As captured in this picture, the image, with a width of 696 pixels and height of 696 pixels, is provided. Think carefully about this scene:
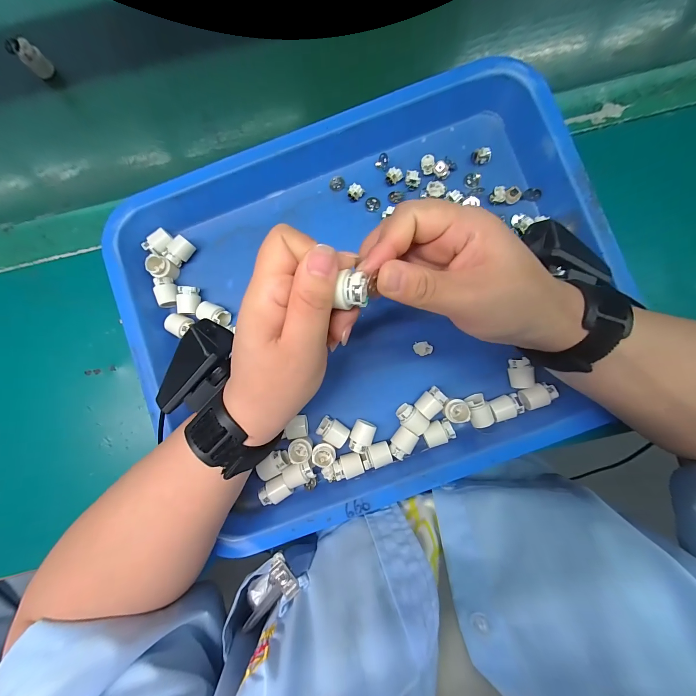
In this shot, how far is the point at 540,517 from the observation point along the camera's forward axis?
19.9cm

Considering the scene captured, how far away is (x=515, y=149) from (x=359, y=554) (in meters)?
0.388

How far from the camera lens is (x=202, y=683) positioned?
0.186m

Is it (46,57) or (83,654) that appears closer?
(83,654)

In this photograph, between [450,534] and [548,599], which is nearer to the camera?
[548,599]

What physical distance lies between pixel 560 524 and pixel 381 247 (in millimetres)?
208

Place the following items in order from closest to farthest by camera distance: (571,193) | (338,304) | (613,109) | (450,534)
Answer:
1. (338,304)
2. (450,534)
3. (571,193)
4. (613,109)

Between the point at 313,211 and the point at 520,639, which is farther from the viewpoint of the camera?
the point at 313,211

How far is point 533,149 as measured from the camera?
281mm

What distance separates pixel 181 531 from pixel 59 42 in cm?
53.5

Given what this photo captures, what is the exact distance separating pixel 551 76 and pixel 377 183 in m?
0.225

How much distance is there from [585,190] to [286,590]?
40.0 cm

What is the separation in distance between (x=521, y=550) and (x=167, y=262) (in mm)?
373

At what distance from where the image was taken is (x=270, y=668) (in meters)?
0.167

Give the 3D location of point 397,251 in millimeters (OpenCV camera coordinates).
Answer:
(26, -51, 157)

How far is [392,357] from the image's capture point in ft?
0.936

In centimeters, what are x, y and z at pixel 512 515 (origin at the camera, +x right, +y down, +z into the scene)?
(11.5, 11.7, 20.7)

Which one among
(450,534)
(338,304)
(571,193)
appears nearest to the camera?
(338,304)

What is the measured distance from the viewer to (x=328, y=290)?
0.146m

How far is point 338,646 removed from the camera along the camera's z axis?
0.548ft

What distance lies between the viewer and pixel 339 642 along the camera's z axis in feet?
0.553

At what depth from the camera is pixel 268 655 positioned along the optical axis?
6.91 inches

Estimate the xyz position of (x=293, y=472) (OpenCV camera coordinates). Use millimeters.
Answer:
(-50, 116, 275)
